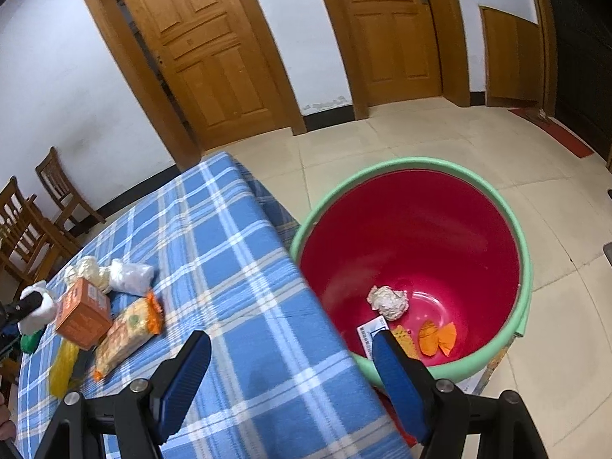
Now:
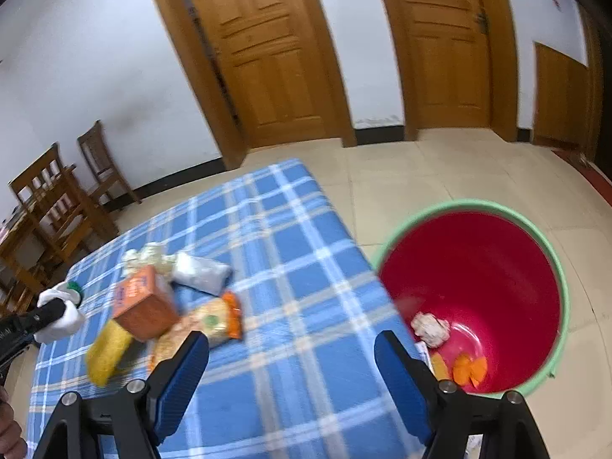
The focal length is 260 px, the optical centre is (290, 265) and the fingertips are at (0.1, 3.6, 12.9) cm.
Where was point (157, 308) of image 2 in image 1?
[89, 316]
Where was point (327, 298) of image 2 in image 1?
[237, 283]
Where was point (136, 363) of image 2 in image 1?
[89, 371]
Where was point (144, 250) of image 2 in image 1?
[81, 264]
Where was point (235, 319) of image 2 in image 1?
[157, 315]
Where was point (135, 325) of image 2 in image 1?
[75, 334]
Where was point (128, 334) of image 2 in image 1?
[74, 344]
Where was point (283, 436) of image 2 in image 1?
[202, 426]
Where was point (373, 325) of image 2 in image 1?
[280, 303]
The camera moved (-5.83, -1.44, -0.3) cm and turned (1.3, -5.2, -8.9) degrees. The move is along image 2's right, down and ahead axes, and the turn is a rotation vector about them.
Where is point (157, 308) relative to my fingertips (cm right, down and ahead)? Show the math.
In image 1: (89, 316)
Lens distortion: too large to triangulate
Depth by eye: about 20.3 cm
Right of the camera: about -11.5 cm
Down from the camera: about 3.8 cm
From the fingertips = (right, down, depth) - fingertips = (-11.5, 3.8, 20.3) - (0.1, 3.6, 12.9) = (-11.6, 0.2, 7.4) cm
If I closed now, would that point be between the fingertips? no
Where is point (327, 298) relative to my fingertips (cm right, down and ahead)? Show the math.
In image 1: (237, 283)
Lens distortion: small
Without the rotation = (237, 283) rotated by (-1.3, 5.2, 8.9) degrees = (258, 282)
Disparity in x = 258 - 327 = -69 px
Pixels from centre = 258 - 290 = -32 px
Depth = (focal length * move right - pixels from centre * move ahead) / disparity = (260 * (-5.83) - (-32) * (-0.3)) / (-69) = (-1515.8 - 9.6) / (-69) = -1525.4 / (-69) = 22.1 cm
Right of the camera: about 3.3 cm
Down from the camera: about 2.9 cm
From the fingertips = (right, down, depth) - fingertips = (3.3, 2.9, 22.1) - (0.1, 3.6, 12.9) = (3.2, -0.7, 9.2) cm
If I closed now, would that point be between the fingertips? no
